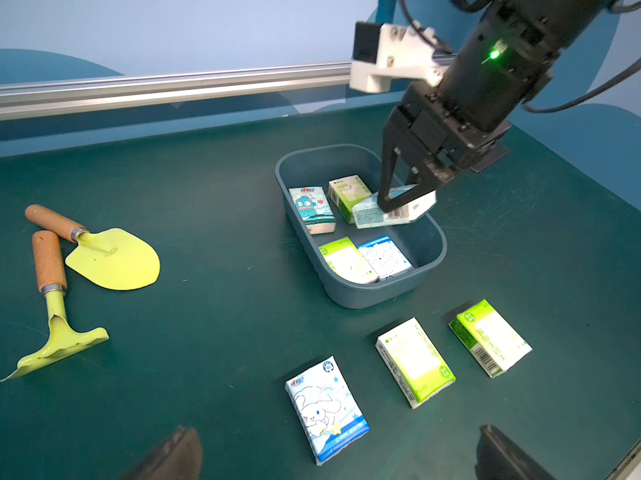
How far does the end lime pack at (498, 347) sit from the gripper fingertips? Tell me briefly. roughly 0.276 meters
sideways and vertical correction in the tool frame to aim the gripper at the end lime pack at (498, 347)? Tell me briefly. Move 0.175 meters right and 0.121 meters down.
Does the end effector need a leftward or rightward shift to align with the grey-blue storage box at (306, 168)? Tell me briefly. That's left.
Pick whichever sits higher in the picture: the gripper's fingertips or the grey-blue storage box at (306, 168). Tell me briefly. The grey-blue storage box at (306, 168) is higher in the picture.
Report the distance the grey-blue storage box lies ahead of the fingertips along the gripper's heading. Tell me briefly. 0.380 meters forward.
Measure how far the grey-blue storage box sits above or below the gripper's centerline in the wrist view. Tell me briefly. 0.025 meters up in the wrist view.
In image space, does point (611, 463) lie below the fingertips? Yes.
